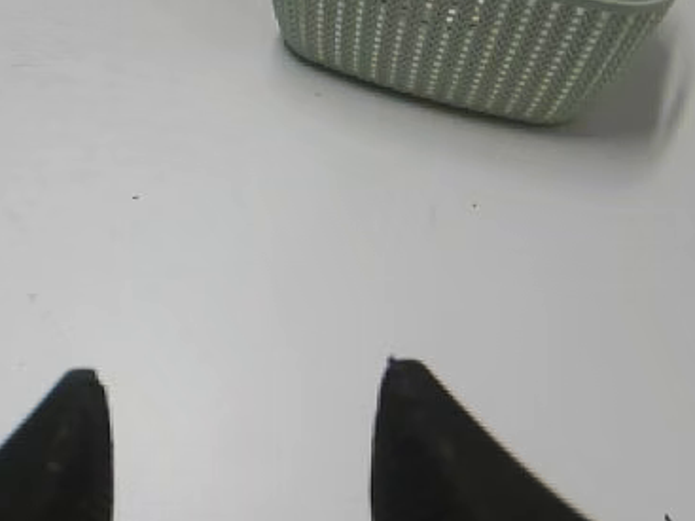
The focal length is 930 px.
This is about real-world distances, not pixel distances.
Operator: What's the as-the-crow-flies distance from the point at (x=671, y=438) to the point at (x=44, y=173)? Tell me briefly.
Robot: Looks like 30.3 cm.
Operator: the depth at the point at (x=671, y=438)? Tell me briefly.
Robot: Roughly 39.5 cm from the viewpoint.
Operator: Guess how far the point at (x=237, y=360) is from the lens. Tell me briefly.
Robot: Estimated at 39.0 cm.
